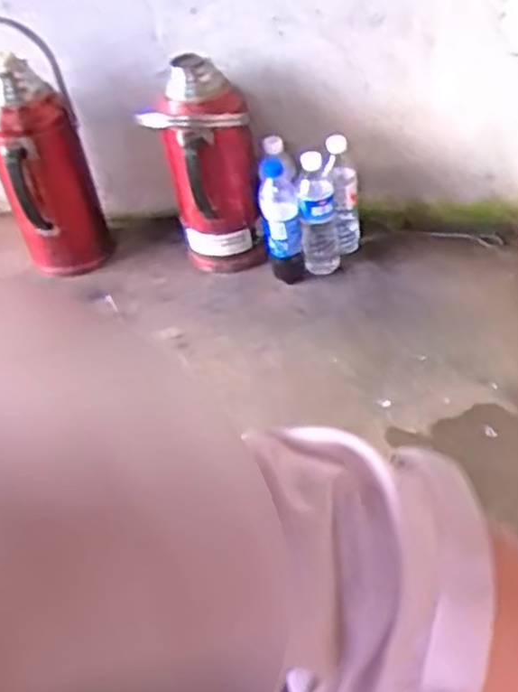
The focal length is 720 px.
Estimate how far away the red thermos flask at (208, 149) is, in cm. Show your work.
Edges: (171, 58), (253, 267)
Real size ≈ 38.5 cm
Apparent size = √((253 - 171)² + (267 - 58)²) = 225 px
Distance = focal length × real size / apparent size = 720 × 38.5 / 225 = 123.2 cm
